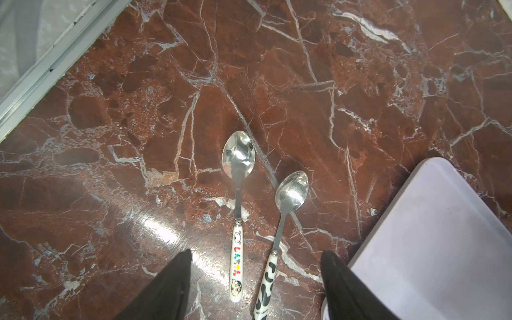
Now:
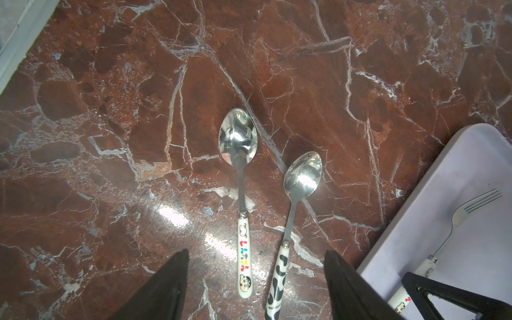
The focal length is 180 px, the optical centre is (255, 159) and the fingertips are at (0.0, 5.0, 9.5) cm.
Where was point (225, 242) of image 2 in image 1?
[220, 248]
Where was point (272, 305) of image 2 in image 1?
[260, 310]
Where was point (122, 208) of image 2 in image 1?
[130, 211]
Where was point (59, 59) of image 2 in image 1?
[92, 79]
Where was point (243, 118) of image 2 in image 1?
[245, 139]
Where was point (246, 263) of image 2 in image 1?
[238, 268]
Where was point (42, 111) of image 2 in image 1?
[71, 121]
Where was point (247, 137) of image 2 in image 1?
[247, 155]
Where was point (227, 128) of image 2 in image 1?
[231, 146]
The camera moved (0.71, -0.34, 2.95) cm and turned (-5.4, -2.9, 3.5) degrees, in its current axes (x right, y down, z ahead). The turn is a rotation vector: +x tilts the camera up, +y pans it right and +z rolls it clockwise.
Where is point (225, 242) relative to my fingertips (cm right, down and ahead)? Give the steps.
In image 1: (220, 248)
Lens distortion: small, but non-square pixels can throw off triangulation
Depth by eye ≈ 18.9 cm
Right of the camera ≈ -3.1 cm
Down from the camera ≈ 8.3 cm
From the fingertips = (right, down, depth) - fingertips = (-3.1, 8.3, 18.9) - (0.0, 5.0, 9.5) = (-3.1, 3.3, 9.4) cm
If I closed now, would that point be between the fingertips? no
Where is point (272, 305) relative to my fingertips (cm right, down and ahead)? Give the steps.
In image 1: (260, 310)
Lens distortion: small
Without the rotation = (260, 310) rotated by (5.4, 2.9, -3.5) degrees = (277, 283)
Disparity in y = 283 - 305 = -22 px
Pixels from centre = 283 - 159 = 124 px
Depth = (focal length · move down - pixels from centre · move ahead) / disparity = (180 · (-0.34) - 124 · 2.95) / (-22) = (-61.2 - 365.8) / (-22) = -427 / (-22) = 19.4 cm
Right of the camera ≈ 1.9 cm
Down from the camera ≈ 14.9 cm
From the fingertips = (right, down, depth) - fingertips = (1.9, 14.9, 19.4) - (0.0, 5.0, 9.5) = (1.9, 9.9, 9.9) cm
If I closed now, would that point be between the fingertips? no
